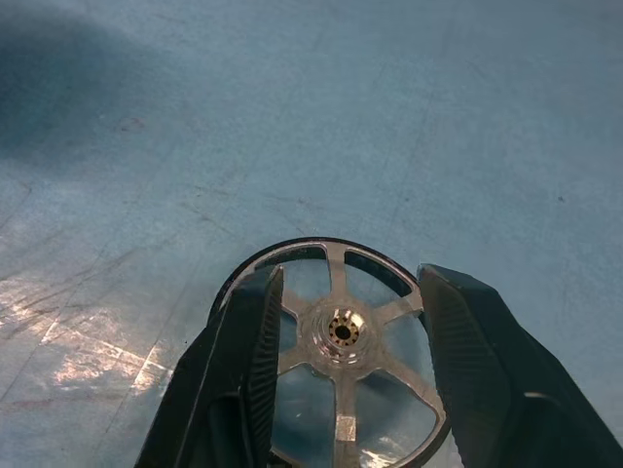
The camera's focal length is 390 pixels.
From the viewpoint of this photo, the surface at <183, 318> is 6 inches away.
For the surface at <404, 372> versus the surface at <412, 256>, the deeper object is the surface at <412, 256>.
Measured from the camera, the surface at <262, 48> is 8 inches away.
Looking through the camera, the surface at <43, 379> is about 5 inches away.
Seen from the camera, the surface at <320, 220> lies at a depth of 7 inches.
